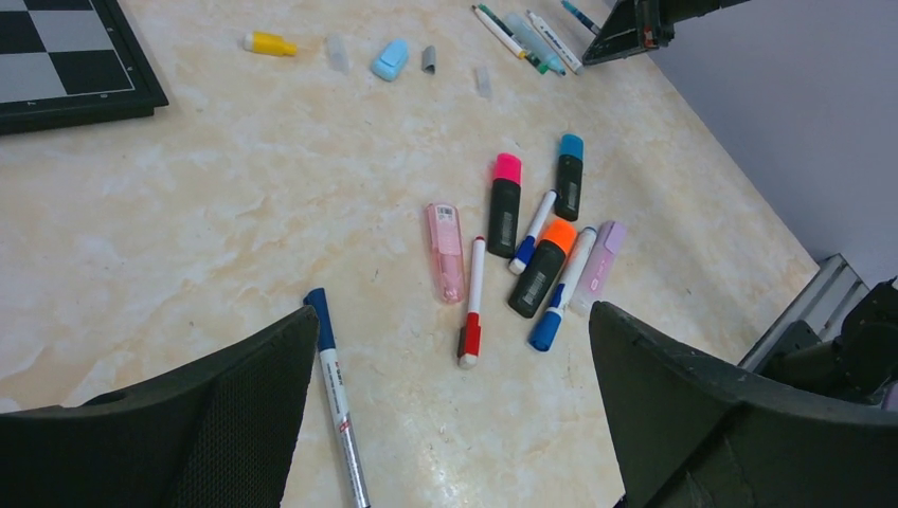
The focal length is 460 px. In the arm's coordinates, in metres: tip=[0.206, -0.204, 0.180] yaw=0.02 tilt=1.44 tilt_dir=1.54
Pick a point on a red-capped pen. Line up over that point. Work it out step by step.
Red-capped pen: pixel (469, 341)
Where the gripper would land: (350, 416)
Gap right in the image ~ 0.077 m
Gap up in the image ~ 0.059 m
Image right, in the arm's axes = (cos(yaw), sin(yaw)) = (cos(0.02), sin(0.02)) = (1.000, 0.020)
Image up, in the arm's axes = (-sin(yaw), cos(yaw)) = (-0.020, 1.000)
Move = gap right * image right + gap up * image up = 0.077 * (1.000, 0.020) + 0.059 * (-0.020, 1.000) = (0.076, 0.061) m
Goal = tip + move = (0.206, -0.204) + (0.076, 0.061) = (0.282, -0.143) m
Length of the move = sqrt(0.076**2 + 0.061**2) = 0.097 m
Lined up before moving (within 0.02 m)? 0.097 >= 0.02, so no
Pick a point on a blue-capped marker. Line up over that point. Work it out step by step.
Blue-capped marker: pixel (546, 327)
Where the gripper would land: (350, 416)
Gap right in the image ~ 0.146 m
Gap up in the image ~ 0.082 m
Image right, in the arm's axes = (cos(yaw), sin(yaw)) = (cos(0.02), sin(0.02)) = (1.000, 0.020)
Image up, in the arm's axes = (-sin(yaw), cos(yaw)) = (-0.020, 1.000)
Move = gap right * image right + gap up * image up = 0.146 * (1.000, 0.020) + 0.082 * (-0.020, 1.000) = (0.144, 0.085) m
Goal = tip + move = (0.206, -0.204) + (0.144, 0.085) = (0.350, -0.119) m
Length of the move = sqrt(0.144**2 + 0.085**2) = 0.167 m
Lined up before moving (within 0.02 m)? 0.167 >= 0.02, so no
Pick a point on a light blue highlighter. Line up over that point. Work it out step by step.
Light blue highlighter: pixel (388, 64)
Where the gripper would land: (350, 416)
Gap right in the image ~ -0.010 m, ignoring height (the point only appears right of the landing spot because of the viewpoint)
Gap up in the image ~ 0.310 m
Image right, in the arm's axes = (cos(yaw), sin(yaw)) = (cos(0.02), sin(0.02)) = (1.000, 0.020)
Image up, in the arm's axes = (-sin(yaw), cos(yaw)) = (-0.020, 1.000)
Move = gap right * image right + gap up * image up = -0.010 * (1.000, 0.020) + 0.310 * (-0.020, 1.000) = (-0.016, 0.310) m
Goal = tip + move = (0.206, -0.204) + (-0.016, 0.310) = (0.190, 0.106) m
Length of the move = sqrt((-0.016)**2 + 0.310**2) = 0.310 m
Lined up before moving (within 0.02 m)? 0.310 >= 0.02, so no
